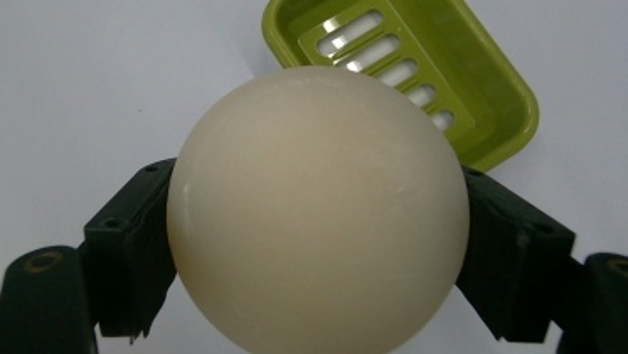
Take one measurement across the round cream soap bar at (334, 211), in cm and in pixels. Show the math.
Actual size ≈ 6.3 cm
Edges: (169, 211), (467, 211)
Size in pixels = 467 - 169 = 298 px
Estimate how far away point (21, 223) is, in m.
0.21
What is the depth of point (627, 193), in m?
0.19
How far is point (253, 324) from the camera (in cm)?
7.3
